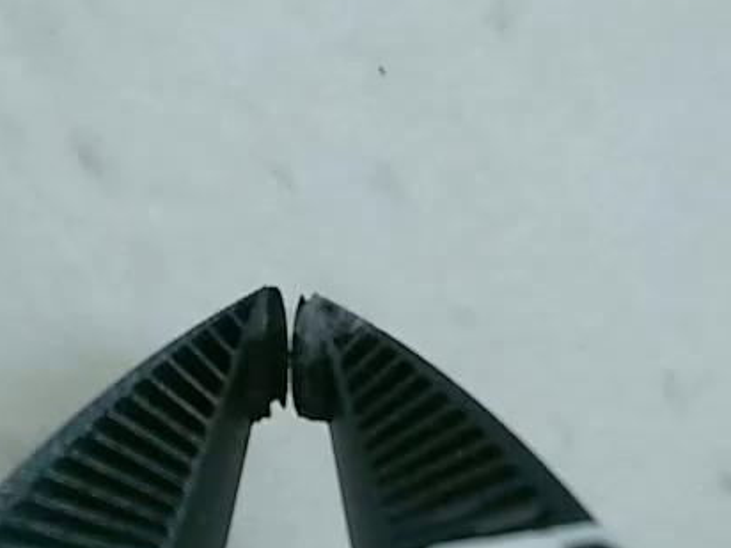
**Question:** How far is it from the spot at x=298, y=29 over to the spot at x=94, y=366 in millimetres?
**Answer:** Between the spot at x=298, y=29 and the spot at x=94, y=366, the distance is 92 mm.

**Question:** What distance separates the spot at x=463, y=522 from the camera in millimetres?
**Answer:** Seen from the camera, the spot at x=463, y=522 lies at a depth of 91 mm.

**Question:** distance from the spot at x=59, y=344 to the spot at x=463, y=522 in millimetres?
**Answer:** Measured point to point, the spot at x=59, y=344 and the spot at x=463, y=522 are 103 mm apart.

